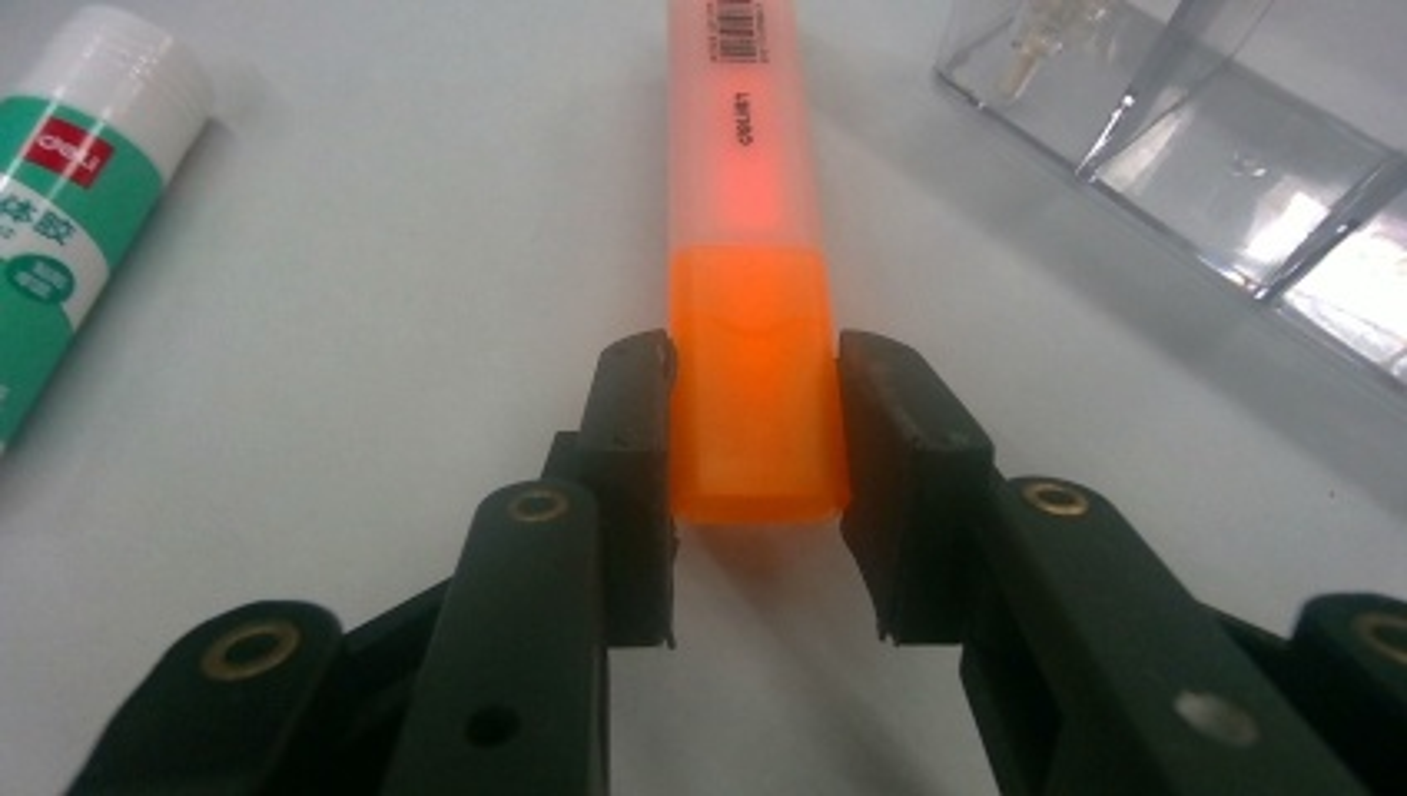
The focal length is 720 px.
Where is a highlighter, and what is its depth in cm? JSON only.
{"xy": [748, 250], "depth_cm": 10.6}
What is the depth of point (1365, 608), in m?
0.060
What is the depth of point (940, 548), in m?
0.077
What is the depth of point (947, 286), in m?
0.137
